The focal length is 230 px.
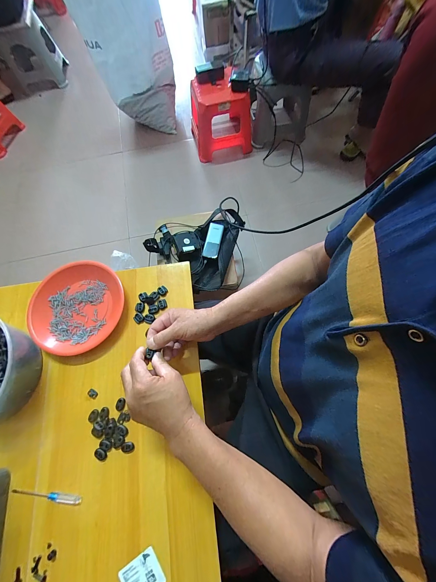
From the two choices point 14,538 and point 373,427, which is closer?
point 373,427

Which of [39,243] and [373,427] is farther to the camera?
[39,243]

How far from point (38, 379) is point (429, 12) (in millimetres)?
1068

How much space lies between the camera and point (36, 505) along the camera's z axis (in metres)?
0.387

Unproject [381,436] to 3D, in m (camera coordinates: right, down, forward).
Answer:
(0.126, 0.112, 0.176)

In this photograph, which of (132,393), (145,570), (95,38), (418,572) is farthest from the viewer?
(95,38)

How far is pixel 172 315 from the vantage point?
1.330 ft

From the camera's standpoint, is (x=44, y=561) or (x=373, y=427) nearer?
(x=373, y=427)

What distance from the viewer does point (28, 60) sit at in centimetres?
149.2

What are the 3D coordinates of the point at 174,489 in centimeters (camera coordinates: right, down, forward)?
(-7.2, 33.1, 38.3)

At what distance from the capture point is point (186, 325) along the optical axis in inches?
15.00

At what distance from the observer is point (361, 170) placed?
127.1cm

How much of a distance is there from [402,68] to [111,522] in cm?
109.4

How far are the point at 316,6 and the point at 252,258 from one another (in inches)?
40.40

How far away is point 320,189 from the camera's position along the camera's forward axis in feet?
4.184

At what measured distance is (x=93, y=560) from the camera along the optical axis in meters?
0.362

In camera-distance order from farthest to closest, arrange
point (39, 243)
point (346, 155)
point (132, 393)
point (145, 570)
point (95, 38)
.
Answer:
point (39, 243), point (346, 155), point (95, 38), point (145, 570), point (132, 393)

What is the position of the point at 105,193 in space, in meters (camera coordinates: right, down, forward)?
(-0.773, -0.674, 1.577)

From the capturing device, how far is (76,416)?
1.413ft

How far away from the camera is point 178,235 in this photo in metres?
0.793

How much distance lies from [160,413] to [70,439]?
0.242m

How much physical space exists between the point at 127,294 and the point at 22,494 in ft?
1.248

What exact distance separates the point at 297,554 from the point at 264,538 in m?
0.036
